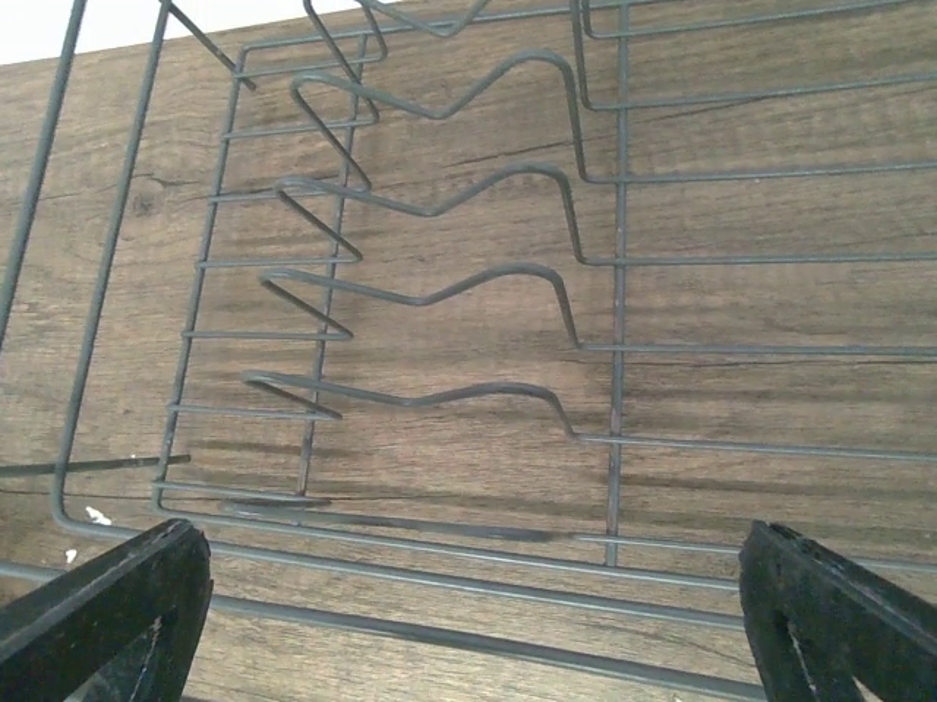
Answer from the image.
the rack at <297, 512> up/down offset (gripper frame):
down: 78 mm
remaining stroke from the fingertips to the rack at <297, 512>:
100 mm
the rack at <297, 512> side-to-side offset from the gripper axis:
left: 68 mm
